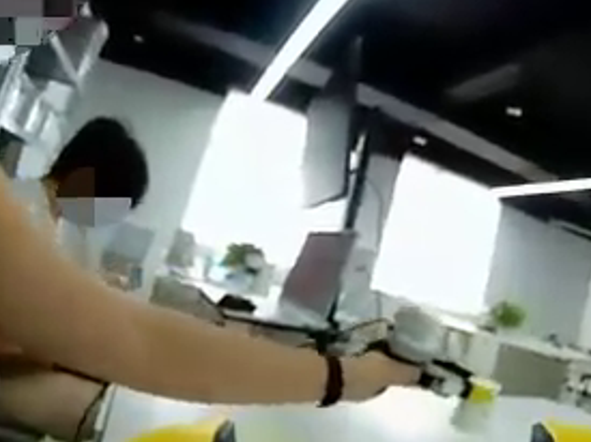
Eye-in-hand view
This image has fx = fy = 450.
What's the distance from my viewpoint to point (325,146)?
1.21 m
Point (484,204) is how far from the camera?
5.94 m
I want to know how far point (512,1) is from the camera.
2.50 m
